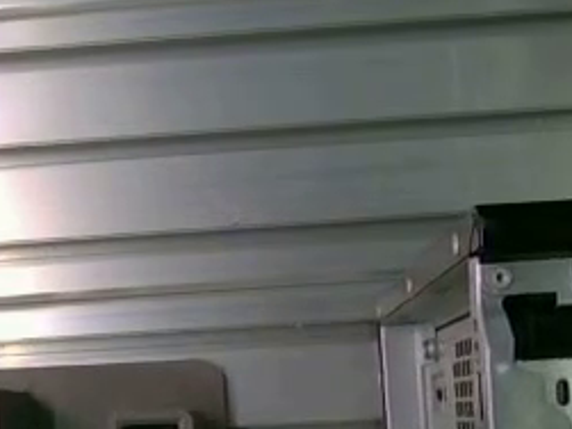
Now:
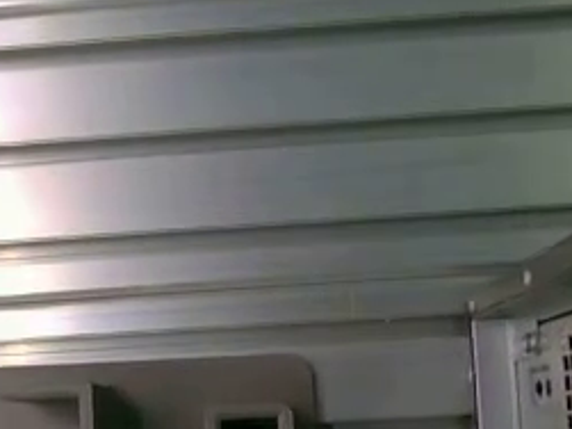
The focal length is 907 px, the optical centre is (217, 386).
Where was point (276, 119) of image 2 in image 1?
[191, 127]
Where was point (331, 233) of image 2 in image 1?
[244, 240]
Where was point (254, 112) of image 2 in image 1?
[168, 120]
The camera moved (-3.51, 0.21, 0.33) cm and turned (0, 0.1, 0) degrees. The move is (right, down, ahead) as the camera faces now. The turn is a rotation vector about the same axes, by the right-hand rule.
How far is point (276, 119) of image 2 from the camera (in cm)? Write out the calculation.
Same point in image 1: (191, 127)
Lens distortion: small
Without the rotation = (191, 127) rotated by (0, -0.1, 0) degrees = (189, 127)
Parallax in x = 189 - 276 = -87 px
Pixels from centre = 189 - 217 = -28 px
Depth = (focal length * move right - pixels from centre * move ahead) / parallax = (907 * (-3.51) - (-28) * 0.33) / (-87) = (-3183.57 - (-9.24)) / (-87) = -3174.33 / (-87) = 36.5 cm
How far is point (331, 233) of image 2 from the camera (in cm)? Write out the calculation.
Same point in image 1: (244, 240)
Lens distortion: small
Without the rotation = (244, 240) rotated by (0, -0.1, 0) degrees = (242, 240)
Parallax in x = 242 - 331 = -89 px
Pixels from centre = 242 - 217 = 25 px
Depth = (focal length * move right - pixels from centre * move ahead) / parallax = (907 * (-3.51) - 25 * 0.33) / (-89) = (-3183.57 - 8.25) / (-89) = -3191.82 / (-89) = 35.9 cm
